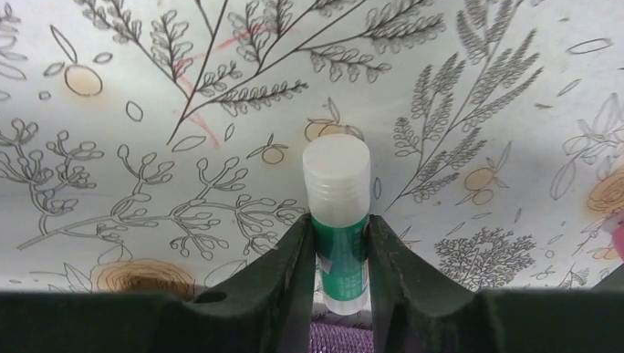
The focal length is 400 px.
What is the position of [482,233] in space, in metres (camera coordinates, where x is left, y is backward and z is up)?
(-0.074, -0.166, -0.025)

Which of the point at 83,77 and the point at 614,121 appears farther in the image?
the point at 614,121

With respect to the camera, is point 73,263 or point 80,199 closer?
point 80,199

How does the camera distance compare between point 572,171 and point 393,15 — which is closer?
point 393,15

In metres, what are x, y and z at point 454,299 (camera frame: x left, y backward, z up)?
(-0.025, -0.068, -0.022)

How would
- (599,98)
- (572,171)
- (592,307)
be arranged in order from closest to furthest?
(592,307) < (599,98) < (572,171)

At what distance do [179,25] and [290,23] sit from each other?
27mm

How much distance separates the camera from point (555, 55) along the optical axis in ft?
0.359

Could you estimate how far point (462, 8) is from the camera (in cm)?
9.9

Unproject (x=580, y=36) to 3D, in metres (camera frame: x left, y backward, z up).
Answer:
(-0.077, -0.106, 0.040)

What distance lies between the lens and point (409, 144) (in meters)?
0.130

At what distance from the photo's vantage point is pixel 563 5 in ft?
0.327

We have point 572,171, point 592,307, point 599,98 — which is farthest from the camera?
point 572,171

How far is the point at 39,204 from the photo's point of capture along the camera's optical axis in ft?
0.448

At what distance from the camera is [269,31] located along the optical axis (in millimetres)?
101

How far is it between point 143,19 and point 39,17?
0.023 m

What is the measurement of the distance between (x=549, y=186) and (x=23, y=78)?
0.576 feet

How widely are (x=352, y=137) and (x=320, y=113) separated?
0.012 m

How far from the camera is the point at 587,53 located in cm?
11.0

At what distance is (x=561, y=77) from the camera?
115 millimetres

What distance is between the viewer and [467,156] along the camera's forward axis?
135mm

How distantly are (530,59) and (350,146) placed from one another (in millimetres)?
59

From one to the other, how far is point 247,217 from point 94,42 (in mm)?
74
